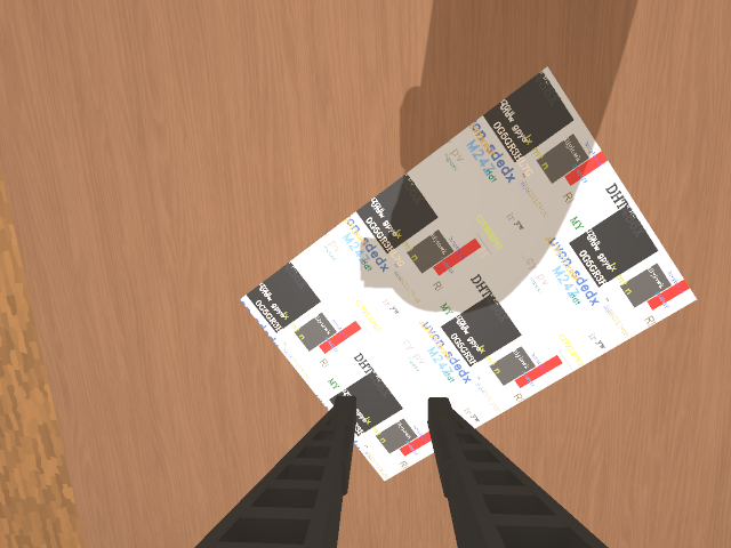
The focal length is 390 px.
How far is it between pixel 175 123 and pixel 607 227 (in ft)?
1.13

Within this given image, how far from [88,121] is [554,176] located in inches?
14.59

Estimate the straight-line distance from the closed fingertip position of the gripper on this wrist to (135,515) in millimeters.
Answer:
398

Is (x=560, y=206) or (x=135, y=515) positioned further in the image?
(x=135, y=515)

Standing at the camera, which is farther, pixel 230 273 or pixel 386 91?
pixel 230 273

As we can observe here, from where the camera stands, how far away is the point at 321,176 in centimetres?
30.9

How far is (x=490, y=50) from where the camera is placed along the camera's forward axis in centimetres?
28.1

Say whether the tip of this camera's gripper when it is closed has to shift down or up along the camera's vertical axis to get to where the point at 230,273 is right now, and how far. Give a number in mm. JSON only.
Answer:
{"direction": "up", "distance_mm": 49}

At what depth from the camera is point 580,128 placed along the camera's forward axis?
28.5 centimetres

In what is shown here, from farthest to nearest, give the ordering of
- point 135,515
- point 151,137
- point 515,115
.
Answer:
point 135,515 → point 151,137 → point 515,115

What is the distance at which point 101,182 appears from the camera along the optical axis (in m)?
0.33

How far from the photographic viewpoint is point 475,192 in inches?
11.83

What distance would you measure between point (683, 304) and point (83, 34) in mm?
510

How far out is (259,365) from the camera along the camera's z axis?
1.137 ft

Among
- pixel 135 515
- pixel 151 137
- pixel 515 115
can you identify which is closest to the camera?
pixel 515 115

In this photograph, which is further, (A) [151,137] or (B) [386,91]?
(A) [151,137]

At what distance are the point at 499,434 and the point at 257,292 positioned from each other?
24.1cm

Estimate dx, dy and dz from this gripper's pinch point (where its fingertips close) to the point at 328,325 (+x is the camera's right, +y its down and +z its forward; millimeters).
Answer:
(-41, -4, 193)

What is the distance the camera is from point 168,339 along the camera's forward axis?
0.35m

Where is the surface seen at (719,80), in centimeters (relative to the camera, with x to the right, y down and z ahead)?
(24.5, -13.4, 27.1)

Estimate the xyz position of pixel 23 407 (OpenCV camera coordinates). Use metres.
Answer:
(-1.249, 0.486, 1.430)

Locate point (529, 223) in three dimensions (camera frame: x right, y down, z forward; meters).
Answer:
(0.126, -0.039, 0.301)

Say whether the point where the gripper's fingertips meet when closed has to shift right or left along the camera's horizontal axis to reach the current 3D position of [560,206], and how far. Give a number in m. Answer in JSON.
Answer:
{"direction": "right", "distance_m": 0.138}

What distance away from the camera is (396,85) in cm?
29.1

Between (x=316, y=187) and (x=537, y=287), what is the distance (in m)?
0.19

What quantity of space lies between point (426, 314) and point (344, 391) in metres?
0.10

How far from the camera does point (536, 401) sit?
329 mm
